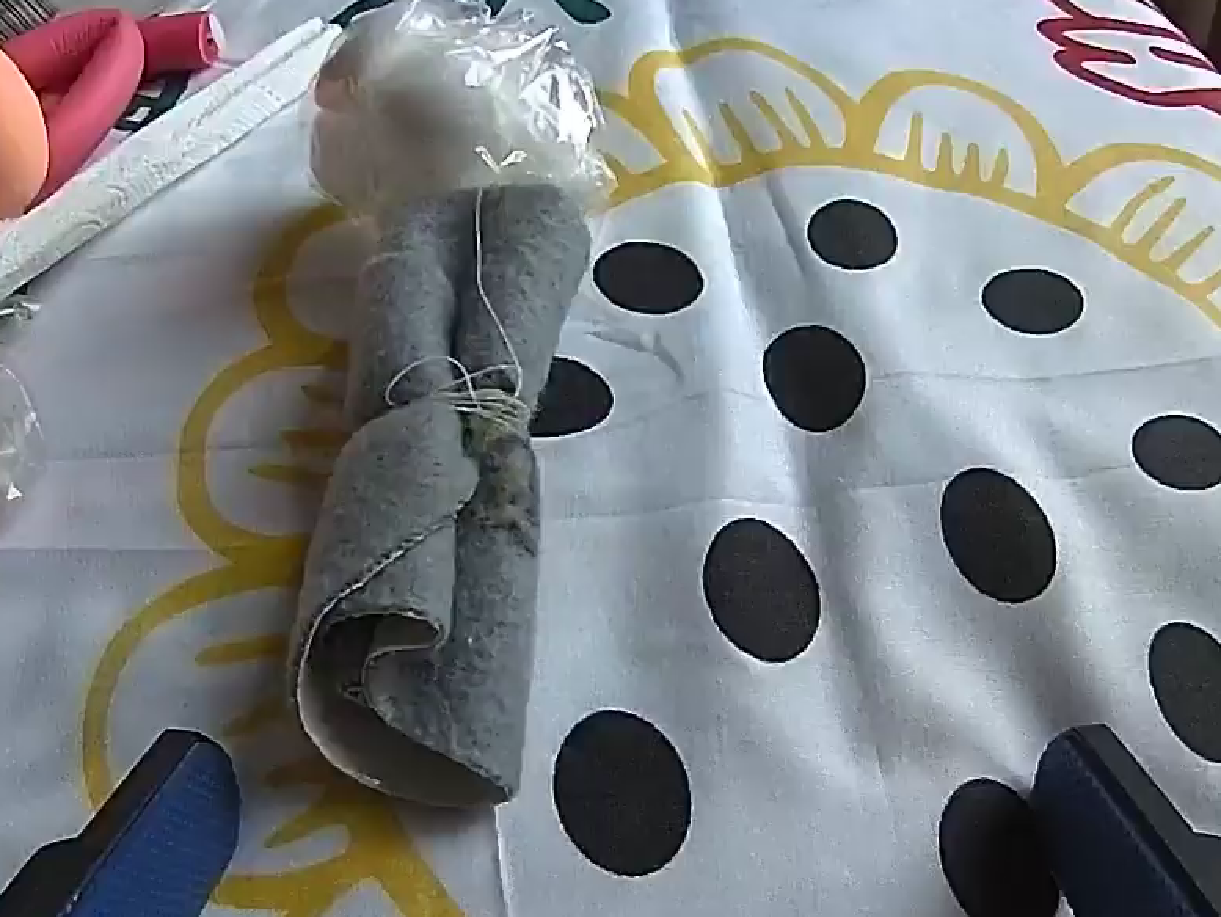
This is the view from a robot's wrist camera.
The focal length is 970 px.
Hey, how wide's the grey felt cloth at pixel 419,573?
I'd say 2.6 cm.
